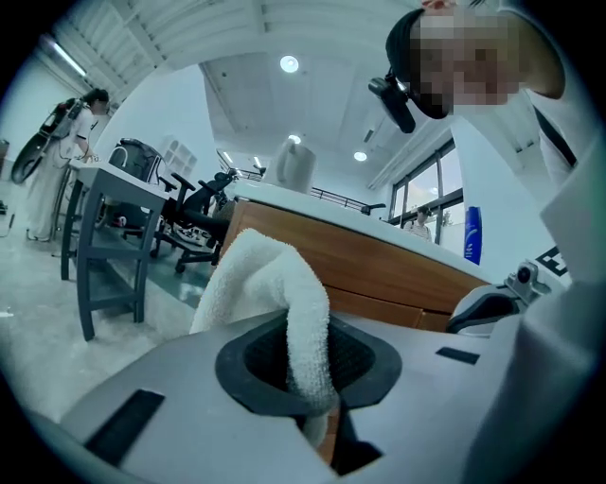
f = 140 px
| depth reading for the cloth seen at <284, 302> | 0.09 meters |
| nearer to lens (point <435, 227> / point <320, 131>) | Point <435, 227> |
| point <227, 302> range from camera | 0.09 meters |
